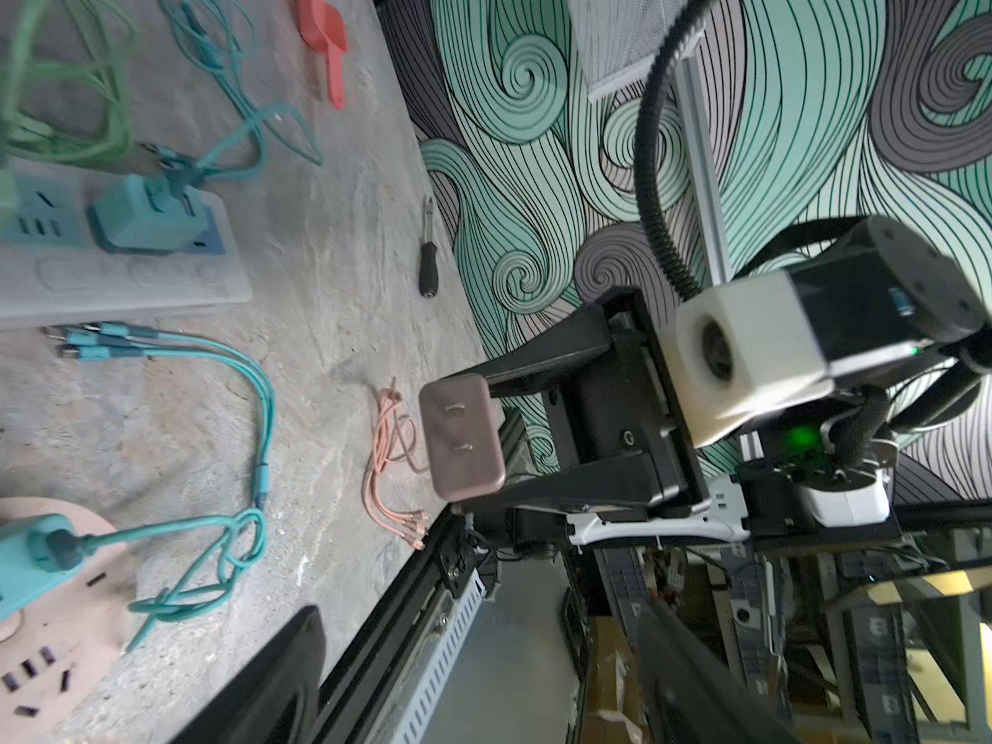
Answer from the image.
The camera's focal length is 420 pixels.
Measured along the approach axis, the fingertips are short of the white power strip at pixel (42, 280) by 0.15 m.
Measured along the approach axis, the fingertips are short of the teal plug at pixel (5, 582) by 0.05 m.
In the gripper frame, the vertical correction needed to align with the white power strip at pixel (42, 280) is 0.04 m up.
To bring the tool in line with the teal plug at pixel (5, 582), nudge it left.
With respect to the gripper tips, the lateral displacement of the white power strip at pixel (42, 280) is 0.22 m left.
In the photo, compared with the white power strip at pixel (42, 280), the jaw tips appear lower.
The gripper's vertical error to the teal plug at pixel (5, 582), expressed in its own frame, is 0.04 m down.
